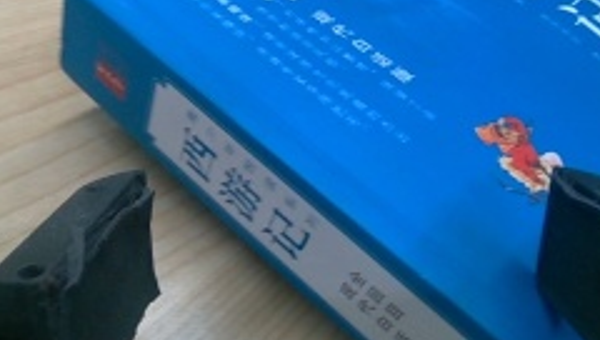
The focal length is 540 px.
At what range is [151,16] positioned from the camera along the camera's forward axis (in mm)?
123

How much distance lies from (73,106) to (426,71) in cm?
10.1

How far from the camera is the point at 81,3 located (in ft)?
0.404

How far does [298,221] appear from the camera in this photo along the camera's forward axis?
113 millimetres

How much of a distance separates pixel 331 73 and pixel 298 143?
0.95 inches

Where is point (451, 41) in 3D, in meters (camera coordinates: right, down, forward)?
(0.041, -0.035, 0.148)

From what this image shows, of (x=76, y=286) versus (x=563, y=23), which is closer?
(x=76, y=286)

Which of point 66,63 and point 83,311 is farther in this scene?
point 66,63

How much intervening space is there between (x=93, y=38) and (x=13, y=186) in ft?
0.144

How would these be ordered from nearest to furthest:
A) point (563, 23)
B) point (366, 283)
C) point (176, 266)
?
point (366, 283)
point (176, 266)
point (563, 23)

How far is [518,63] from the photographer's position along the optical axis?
151 mm

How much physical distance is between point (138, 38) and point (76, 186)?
47 mm

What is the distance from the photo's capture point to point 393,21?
146 millimetres

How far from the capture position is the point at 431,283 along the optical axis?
0.332 ft

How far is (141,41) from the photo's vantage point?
0.118 metres

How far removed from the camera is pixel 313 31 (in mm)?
135

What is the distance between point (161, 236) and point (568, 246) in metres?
0.095

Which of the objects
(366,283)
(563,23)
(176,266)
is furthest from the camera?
(563,23)

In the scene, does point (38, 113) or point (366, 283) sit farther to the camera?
point (38, 113)

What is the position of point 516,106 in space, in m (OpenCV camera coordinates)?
(0.055, -0.016, 0.139)

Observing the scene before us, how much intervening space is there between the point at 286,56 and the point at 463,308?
0.222ft

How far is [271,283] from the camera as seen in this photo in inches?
5.49

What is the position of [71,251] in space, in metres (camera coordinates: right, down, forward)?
(-0.029, 0.010, 0.068)
